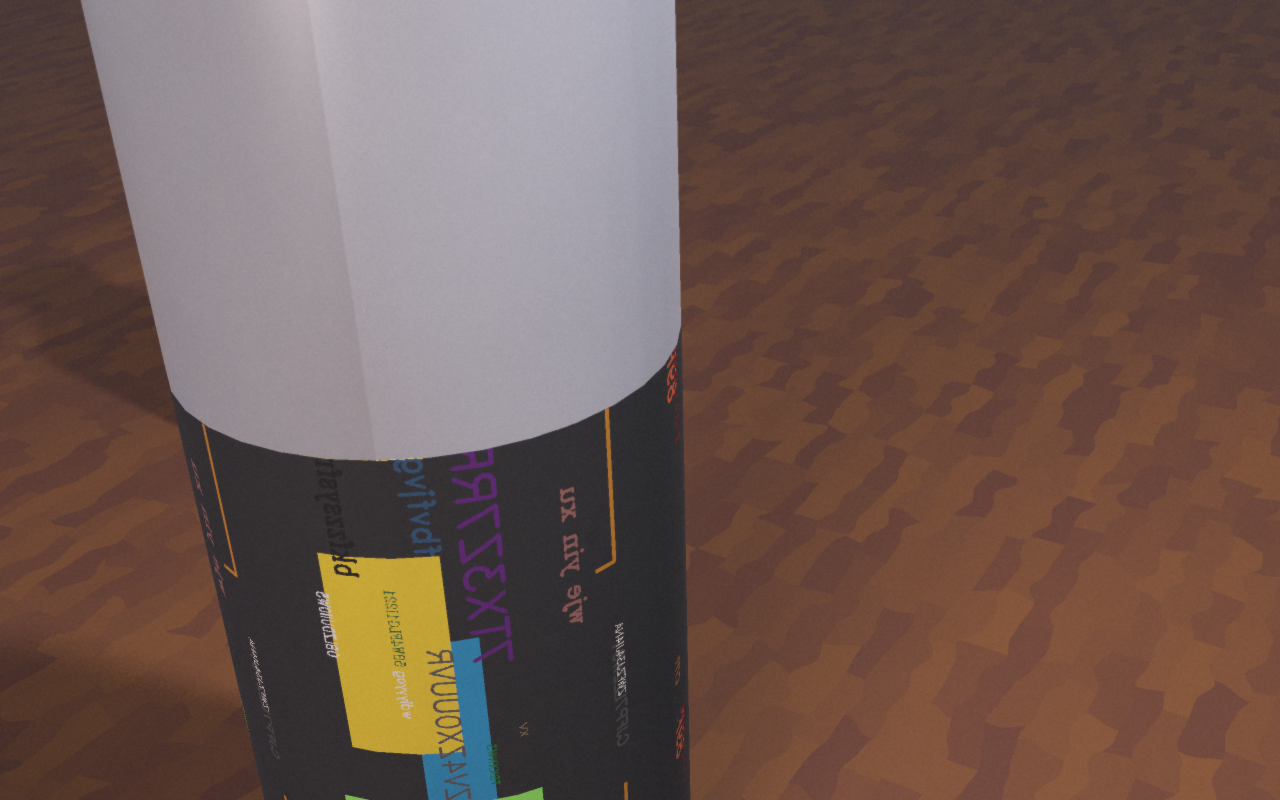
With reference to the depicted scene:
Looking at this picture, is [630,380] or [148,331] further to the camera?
[148,331]

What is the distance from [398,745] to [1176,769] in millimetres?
221

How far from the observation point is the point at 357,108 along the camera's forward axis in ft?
0.555

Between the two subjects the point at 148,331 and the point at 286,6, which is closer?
the point at 286,6

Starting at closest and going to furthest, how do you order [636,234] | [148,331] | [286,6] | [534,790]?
[286,6]
[636,234]
[534,790]
[148,331]

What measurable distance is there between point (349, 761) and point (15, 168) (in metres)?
0.696

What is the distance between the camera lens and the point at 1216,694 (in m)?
0.370

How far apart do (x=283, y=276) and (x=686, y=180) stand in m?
0.582

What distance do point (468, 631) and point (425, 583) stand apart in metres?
0.012

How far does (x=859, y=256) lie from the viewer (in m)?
0.647

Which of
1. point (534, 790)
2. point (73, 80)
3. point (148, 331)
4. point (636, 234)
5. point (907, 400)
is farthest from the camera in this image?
point (73, 80)

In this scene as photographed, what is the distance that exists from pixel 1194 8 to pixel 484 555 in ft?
3.388

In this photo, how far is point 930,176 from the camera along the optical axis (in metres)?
0.742

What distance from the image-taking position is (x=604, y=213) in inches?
7.53

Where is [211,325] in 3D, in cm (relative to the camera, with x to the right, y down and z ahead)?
(-6.2, -1.1, 19.2)

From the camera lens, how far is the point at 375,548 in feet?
0.663

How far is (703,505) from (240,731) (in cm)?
17.0

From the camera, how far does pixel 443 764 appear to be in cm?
22.3

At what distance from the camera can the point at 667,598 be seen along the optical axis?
0.239 metres

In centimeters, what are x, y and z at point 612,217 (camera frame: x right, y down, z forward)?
(-0.4, -2.6, 19.3)

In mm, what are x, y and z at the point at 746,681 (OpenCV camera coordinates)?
(30, 80, 381)

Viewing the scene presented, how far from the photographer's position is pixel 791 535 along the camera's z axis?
443 mm
